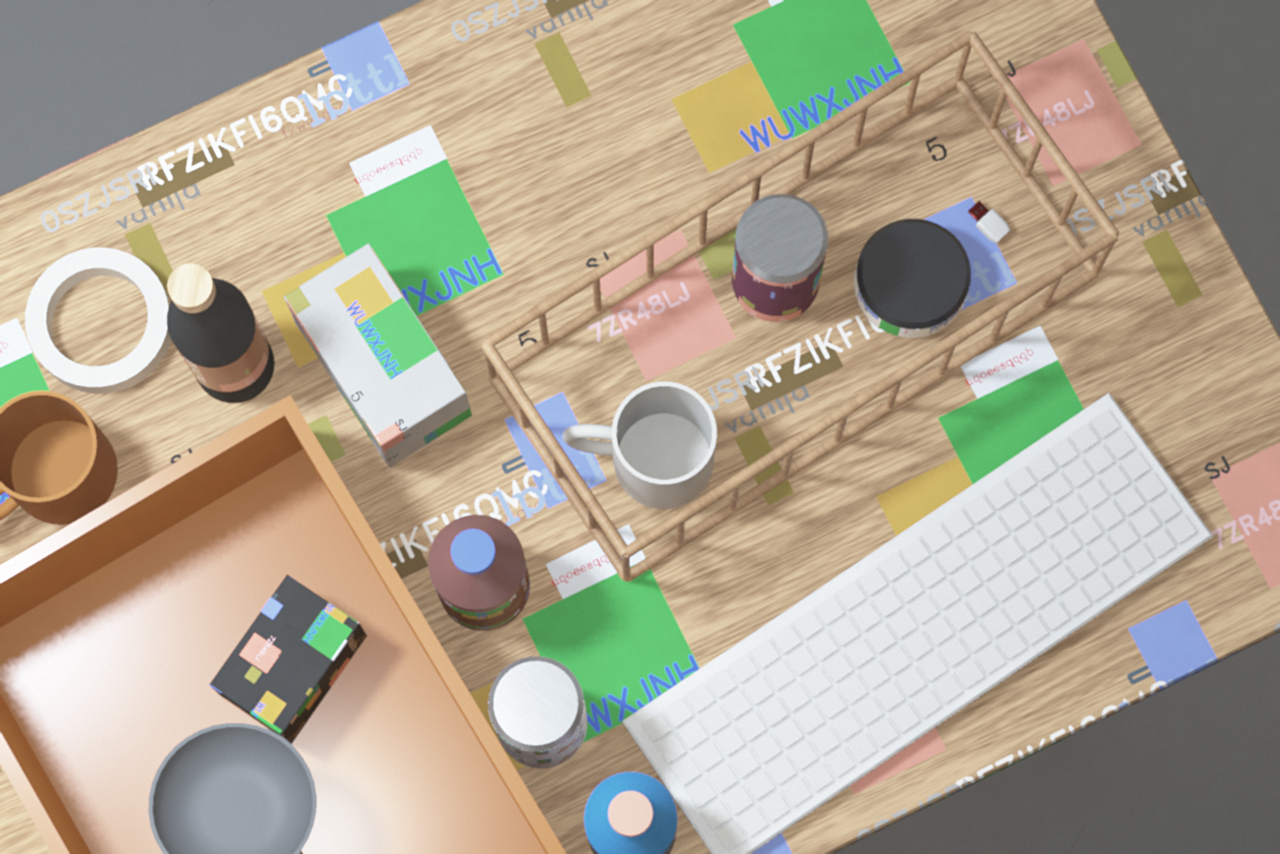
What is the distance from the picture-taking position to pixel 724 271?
234.1 centimetres

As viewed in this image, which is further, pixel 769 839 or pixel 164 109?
pixel 164 109

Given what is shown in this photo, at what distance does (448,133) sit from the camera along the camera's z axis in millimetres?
2364

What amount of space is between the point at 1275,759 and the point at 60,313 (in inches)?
49.18

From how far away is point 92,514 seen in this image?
7.156 ft

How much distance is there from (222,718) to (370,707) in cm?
10.8

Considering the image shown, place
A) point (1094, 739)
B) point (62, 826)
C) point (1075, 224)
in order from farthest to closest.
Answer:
point (1094, 739) → point (1075, 224) → point (62, 826)

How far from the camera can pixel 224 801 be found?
2.18 m

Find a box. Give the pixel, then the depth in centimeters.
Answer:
[379,355], 224.5 centimeters

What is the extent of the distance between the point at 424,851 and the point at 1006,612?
1.495 ft

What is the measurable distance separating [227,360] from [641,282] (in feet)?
1.07

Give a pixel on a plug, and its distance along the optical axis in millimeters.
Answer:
(989, 222), 2337 millimeters

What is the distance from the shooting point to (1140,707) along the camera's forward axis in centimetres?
293.4

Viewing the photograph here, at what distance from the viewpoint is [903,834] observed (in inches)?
114.54

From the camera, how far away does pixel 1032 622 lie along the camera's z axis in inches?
89.23

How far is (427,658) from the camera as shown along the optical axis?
2.28 m

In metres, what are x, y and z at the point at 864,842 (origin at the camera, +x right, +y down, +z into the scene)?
(0.209, 0.387, 2.908)

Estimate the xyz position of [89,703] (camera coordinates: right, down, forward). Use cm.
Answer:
(-40.1, 20.1, 227.1)

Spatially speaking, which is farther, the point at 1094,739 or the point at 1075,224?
the point at 1094,739
